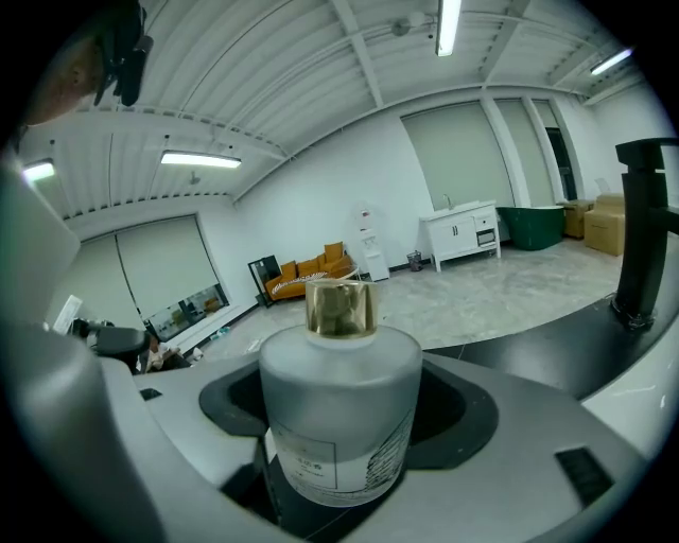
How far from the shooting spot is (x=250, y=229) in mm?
3678

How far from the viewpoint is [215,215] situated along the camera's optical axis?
3106 millimetres

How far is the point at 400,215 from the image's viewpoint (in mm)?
2482

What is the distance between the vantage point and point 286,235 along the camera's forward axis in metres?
3.41

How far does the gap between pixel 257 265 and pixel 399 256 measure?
118.50 inches

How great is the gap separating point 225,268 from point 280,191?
85.04 inches

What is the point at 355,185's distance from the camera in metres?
2.57

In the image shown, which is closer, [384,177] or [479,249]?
[479,249]

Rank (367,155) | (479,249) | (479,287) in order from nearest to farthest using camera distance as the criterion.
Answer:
(479,287), (479,249), (367,155)

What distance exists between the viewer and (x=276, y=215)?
3.33m

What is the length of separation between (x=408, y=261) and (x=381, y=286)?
0.66m

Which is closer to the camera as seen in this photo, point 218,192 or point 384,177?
point 384,177

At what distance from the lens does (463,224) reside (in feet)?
5.86

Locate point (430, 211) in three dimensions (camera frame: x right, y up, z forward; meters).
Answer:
(1.418, 0.985, 2.293)

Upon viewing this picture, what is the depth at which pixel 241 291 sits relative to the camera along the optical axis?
3485 millimetres

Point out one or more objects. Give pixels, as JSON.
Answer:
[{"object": "gold cap", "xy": [341, 309]}, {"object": "bottle", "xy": [341, 408]}]

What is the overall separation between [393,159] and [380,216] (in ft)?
3.25

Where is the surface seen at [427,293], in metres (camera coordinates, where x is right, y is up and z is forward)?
(0.997, -0.242, 1.741)
